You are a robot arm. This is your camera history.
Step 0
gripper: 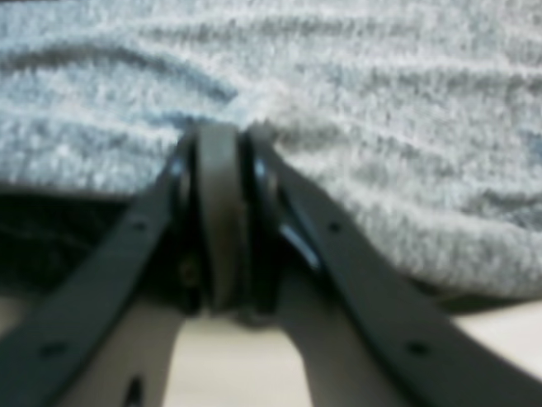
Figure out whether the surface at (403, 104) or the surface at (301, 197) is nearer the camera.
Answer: surface at (301, 197)
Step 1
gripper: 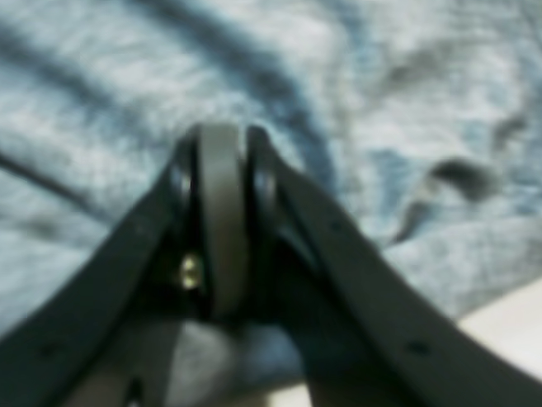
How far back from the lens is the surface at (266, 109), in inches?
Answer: 4.9
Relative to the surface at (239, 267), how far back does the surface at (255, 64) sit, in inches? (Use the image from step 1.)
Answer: 1.0
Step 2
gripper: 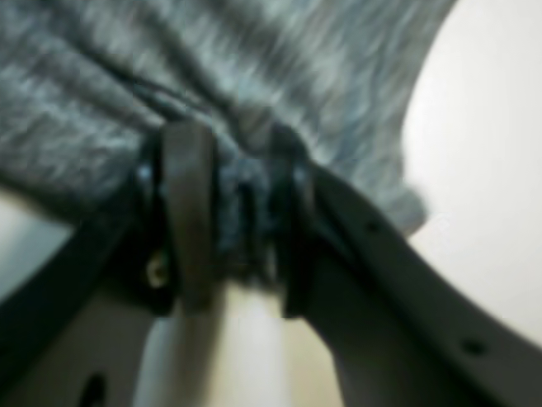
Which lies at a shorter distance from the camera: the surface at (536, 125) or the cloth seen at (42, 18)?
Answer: cloth seen at (42, 18)
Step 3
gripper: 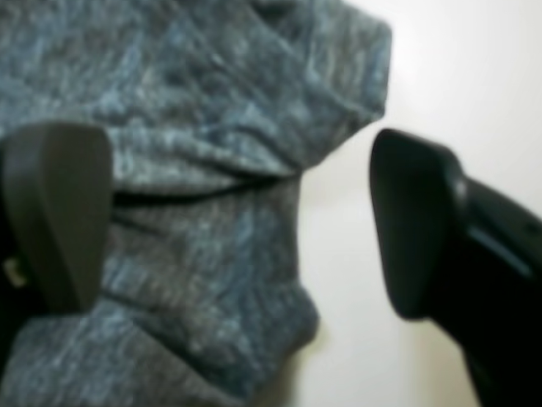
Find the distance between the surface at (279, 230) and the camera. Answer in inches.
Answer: 5.9
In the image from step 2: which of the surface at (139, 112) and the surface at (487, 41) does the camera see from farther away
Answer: surface at (487, 41)
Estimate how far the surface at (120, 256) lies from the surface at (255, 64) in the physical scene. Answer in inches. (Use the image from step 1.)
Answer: 2.8
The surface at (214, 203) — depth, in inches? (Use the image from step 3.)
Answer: 5.8
